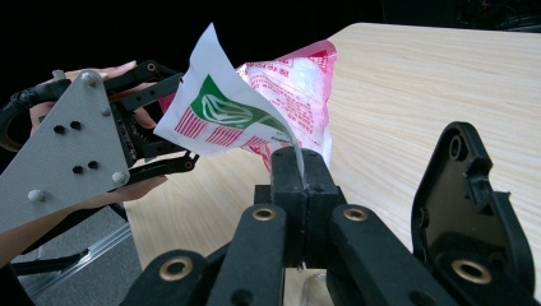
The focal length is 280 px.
The surface at (x=146, y=65) or the surface at (x=207, y=226): which one is nearer the camera?
The surface at (x=146, y=65)

How far into the scene is the surface at (x=355, y=130), counting from the camera?
0.360 m

What depth would a depth sensor at the camera report for the surface at (x=387, y=98)?
0.387 m

How do the surface at (x=496, y=93) and the surface at (x=294, y=222) compare, which is closer to the camera?
The surface at (x=294, y=222)

how far away is the surface at (x=364, y=89) from the camera in this shot
0.421 m

